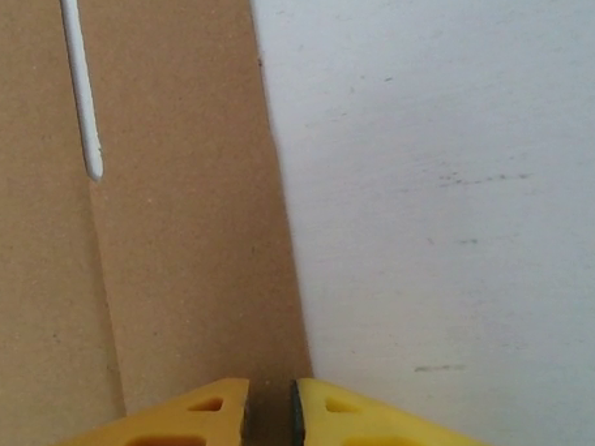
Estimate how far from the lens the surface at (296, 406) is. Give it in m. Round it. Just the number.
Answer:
0.08
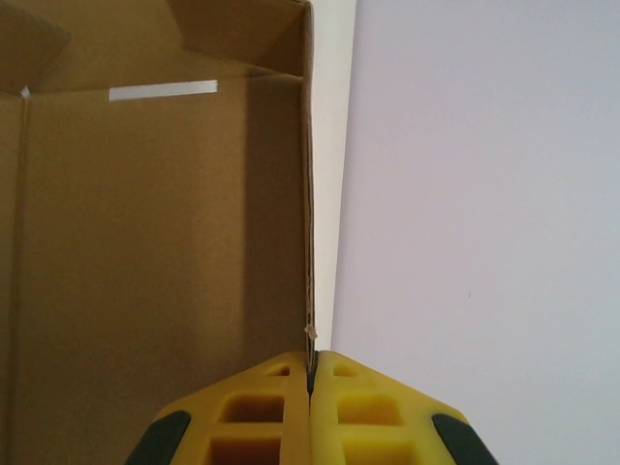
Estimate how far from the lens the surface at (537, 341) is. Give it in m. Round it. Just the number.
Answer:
0.43
